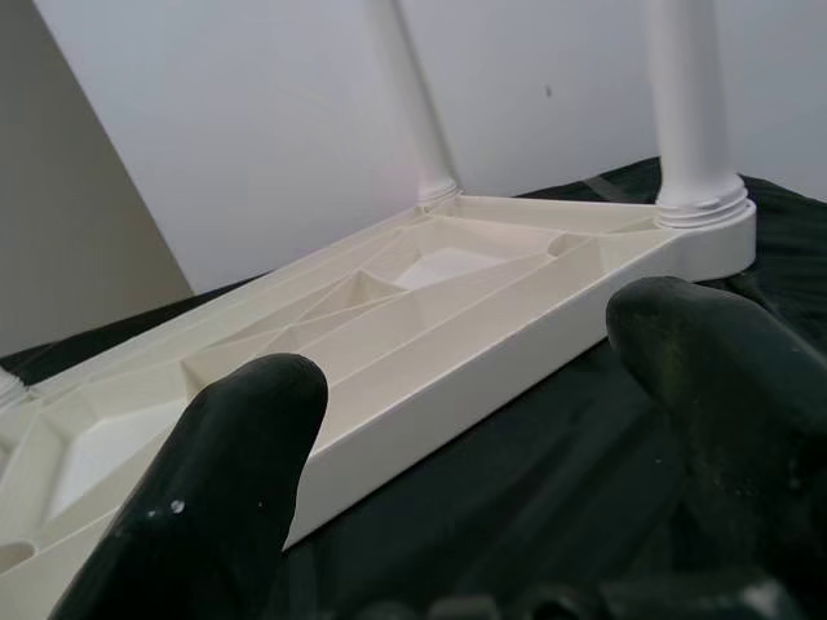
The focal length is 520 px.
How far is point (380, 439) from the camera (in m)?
0.208
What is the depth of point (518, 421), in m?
0.218
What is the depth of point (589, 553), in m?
0.156
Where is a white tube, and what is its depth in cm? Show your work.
Pixel: (397, 57)
Edge pixels: (395, 104), (428, 95)
Size in the image = sqrt((428 - 395)^2 + (104 - 95)^2) = 34 px
Physical size: about 3.7 cm
Distance = focal length * physical size / size in the image = 520 * 3.7 / 34 = 56.6 cm
